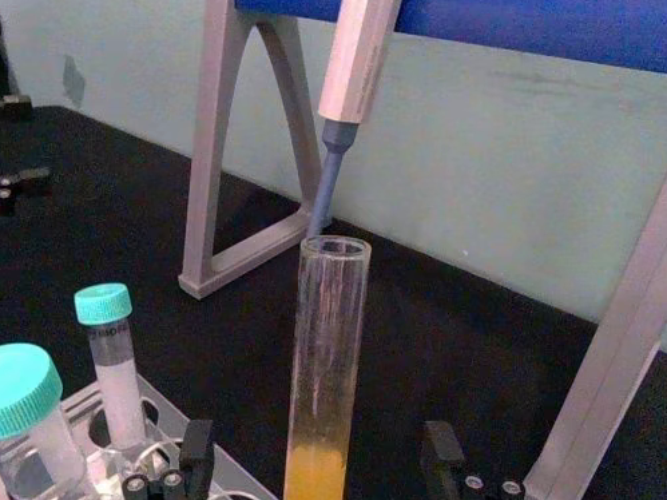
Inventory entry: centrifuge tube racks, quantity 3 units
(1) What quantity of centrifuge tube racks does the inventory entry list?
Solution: 3 units
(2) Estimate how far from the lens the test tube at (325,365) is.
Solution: 13.8 centimeters.
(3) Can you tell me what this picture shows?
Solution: A glass tube holding some yellow-orange material stands on a black surface, with a pipette hanging from a stand behind it and capped tubes in a rack to the left.
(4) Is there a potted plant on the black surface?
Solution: No, there isn't one.
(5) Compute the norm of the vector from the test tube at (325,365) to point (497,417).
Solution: 22.0 centimeters.
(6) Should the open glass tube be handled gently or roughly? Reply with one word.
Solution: Gently
